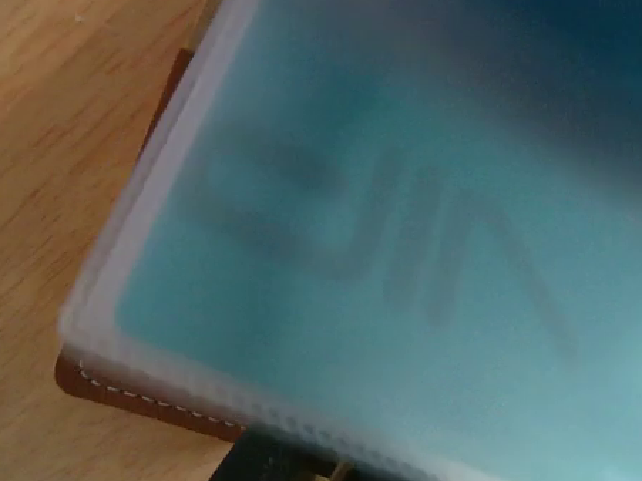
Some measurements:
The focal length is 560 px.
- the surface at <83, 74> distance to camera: 82 millimeters.
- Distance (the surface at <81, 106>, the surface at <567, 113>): 78 millimeters.
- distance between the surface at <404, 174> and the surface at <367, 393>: 35 millimeters.
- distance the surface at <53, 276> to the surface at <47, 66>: 32 millimeters.
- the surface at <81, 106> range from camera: 83 millimeters.
